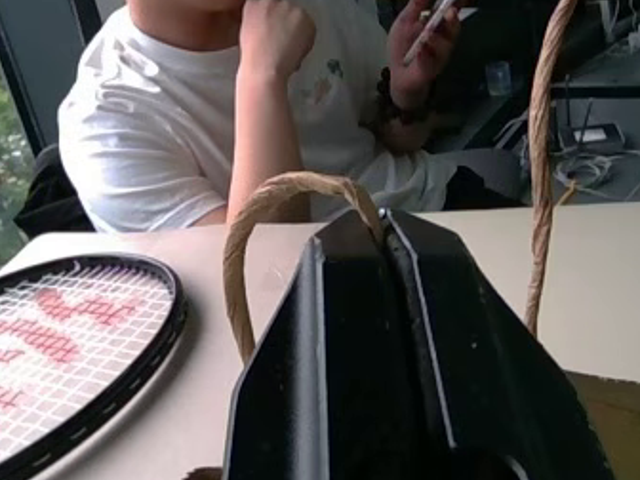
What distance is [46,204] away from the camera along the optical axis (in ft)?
2.974

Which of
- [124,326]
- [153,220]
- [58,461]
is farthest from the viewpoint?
[153,220]

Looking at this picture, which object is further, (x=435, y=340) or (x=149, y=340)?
(x=149, y=340)

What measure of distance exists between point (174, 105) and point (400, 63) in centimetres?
26.7

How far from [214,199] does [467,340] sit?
76.0 centimetres

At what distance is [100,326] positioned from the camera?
1.911ft

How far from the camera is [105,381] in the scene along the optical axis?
0.513m

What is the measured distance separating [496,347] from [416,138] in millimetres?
973

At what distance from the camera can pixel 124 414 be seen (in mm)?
506

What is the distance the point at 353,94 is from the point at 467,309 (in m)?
0.947

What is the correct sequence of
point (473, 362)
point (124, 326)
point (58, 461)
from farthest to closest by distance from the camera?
point (124, 326), point (58, 461), point (473, 362)

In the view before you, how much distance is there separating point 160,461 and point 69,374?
11.3cm

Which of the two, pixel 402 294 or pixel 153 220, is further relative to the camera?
pixel 153 220

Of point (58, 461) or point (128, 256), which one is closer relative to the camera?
point (58, 461)

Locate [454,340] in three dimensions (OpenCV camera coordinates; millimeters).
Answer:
(12, 9, 70)

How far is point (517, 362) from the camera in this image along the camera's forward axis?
7.0 cm

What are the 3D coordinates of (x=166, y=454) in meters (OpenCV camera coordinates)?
(-0.094, 0.131, 0.465)

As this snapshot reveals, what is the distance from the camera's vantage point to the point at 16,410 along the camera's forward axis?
0.495m

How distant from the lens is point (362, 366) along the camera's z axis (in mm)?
67

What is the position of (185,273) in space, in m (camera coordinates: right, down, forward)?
(-0.119, 0.029, 0.668)

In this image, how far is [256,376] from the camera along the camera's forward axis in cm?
7.1

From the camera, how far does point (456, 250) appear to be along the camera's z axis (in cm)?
8.4

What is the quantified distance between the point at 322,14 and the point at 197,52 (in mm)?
183
